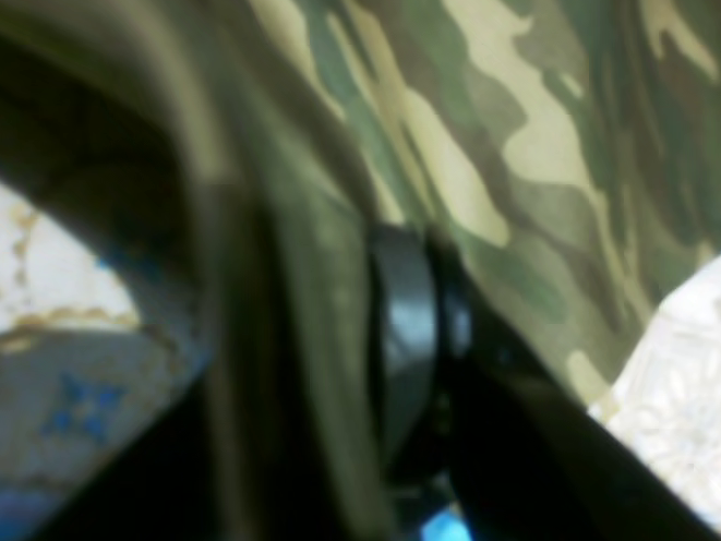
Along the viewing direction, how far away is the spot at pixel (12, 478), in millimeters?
Around 93 millimeters.
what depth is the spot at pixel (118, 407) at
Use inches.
Roughly 3.9 inches.
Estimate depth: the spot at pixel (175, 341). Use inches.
The spot at pixel (175, 341) sits about 4.0 inches away.
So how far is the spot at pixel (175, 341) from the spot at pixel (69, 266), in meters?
I'd say 0.020 meters.
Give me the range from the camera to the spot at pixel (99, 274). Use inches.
The spot at pixel (99, 274) sits about 3.9 inches away.
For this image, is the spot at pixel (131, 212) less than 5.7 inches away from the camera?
yes
